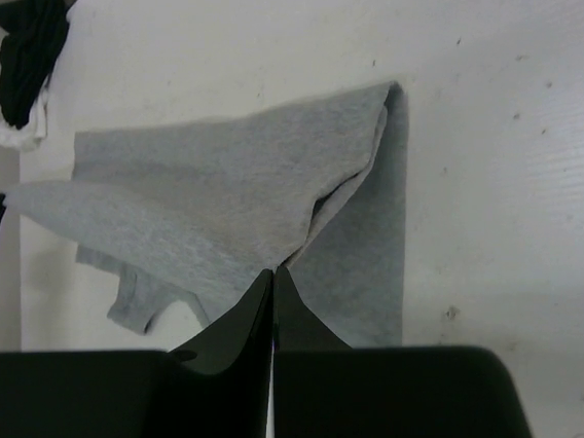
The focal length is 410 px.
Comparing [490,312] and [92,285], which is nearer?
[490,312]

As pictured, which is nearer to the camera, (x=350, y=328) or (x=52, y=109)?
(x=350, y=328)

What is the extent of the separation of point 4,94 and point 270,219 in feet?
1.970

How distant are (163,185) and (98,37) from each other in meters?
0.283

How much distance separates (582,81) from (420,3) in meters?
0.102

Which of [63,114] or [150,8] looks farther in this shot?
[63,114]

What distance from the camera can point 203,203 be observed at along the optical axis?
331 mm

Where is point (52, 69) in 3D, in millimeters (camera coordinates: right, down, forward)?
(-368, -231, 616)

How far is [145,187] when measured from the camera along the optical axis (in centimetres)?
39.3

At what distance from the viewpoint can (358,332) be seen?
10.14 inches

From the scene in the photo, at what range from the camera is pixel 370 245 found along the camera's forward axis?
25.5cm

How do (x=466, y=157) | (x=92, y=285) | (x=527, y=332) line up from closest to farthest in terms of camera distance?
(x=527, y=332) < (x=466, y=157) < (x=92, y=285)

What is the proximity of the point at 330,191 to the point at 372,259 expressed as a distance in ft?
0.164

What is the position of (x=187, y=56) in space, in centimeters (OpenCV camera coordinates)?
(-10.1, -15.7, 38.9)

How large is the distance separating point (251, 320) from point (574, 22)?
20.9 centimetres

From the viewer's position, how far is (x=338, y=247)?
270mm

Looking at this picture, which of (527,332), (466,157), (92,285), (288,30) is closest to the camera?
(527,332)

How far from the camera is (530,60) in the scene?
7.98 inches

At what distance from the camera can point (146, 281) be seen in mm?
412

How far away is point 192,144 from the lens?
1.213 feet

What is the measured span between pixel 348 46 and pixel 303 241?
135mm

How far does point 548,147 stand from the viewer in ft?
0.643

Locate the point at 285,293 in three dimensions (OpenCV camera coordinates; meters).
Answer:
(-0.002, 0.021, 0.116)
